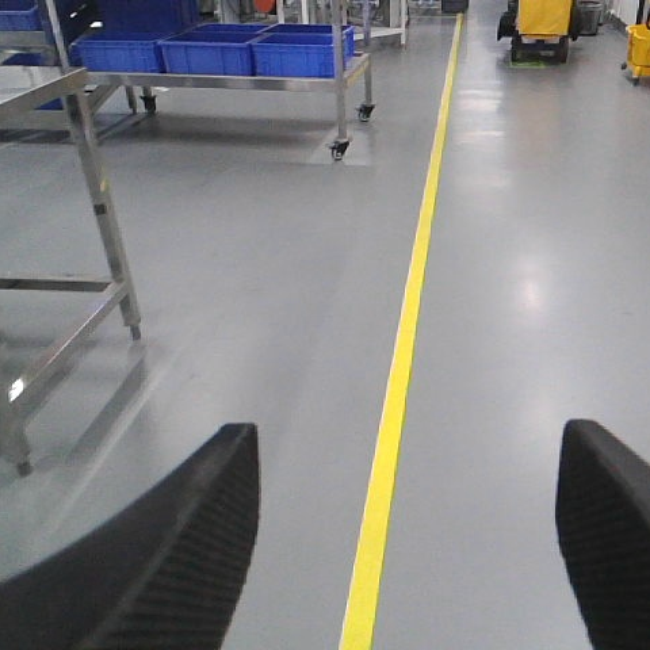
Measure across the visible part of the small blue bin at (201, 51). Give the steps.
Actual size: about 47.0 cm
Opposite edges: (162, 51), (250, 53)
Size in pixels = sqrt((250 - 162)^2 + (53 - 51)^2) = 88 px
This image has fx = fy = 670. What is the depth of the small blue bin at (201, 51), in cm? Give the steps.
Distance from the camera = focal length * actual size / size in pixels = 670 * 47.0 / 88 = 357.8 cm
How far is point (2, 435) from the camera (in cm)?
148.5
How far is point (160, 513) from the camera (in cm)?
8.5
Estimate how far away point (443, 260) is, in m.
2.507
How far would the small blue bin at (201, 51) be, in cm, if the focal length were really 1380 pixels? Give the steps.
Distance from the camera = focal length * actual size / size in pixels = 1380 * 47.0 / 88 = 737.0 cm
